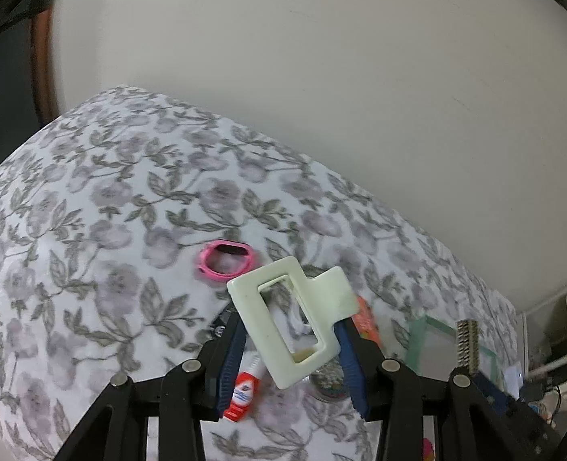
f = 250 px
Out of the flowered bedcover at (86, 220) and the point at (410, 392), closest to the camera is the point at (410, 392).
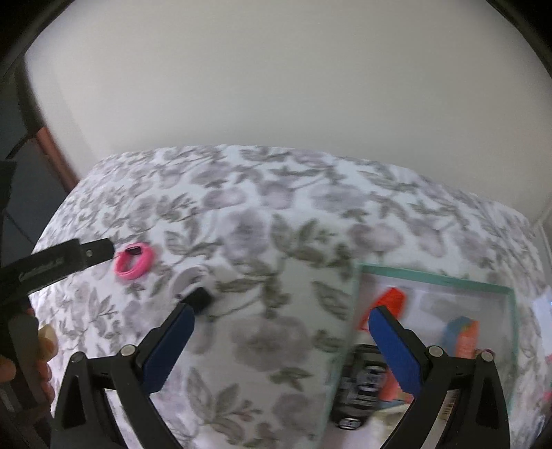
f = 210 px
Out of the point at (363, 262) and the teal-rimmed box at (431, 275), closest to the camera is the teal-rimmed box at (431, 275).
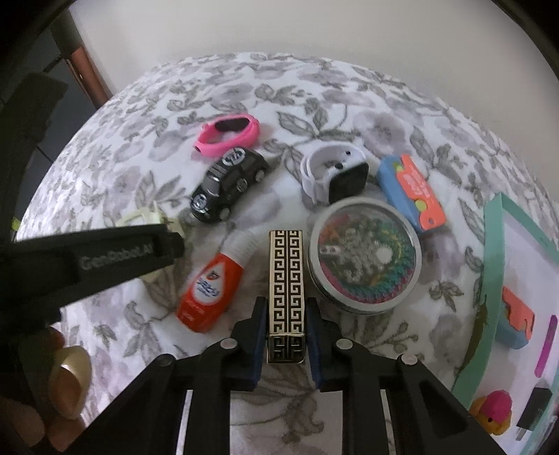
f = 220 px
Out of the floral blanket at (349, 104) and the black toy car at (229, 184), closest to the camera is the black toy car.
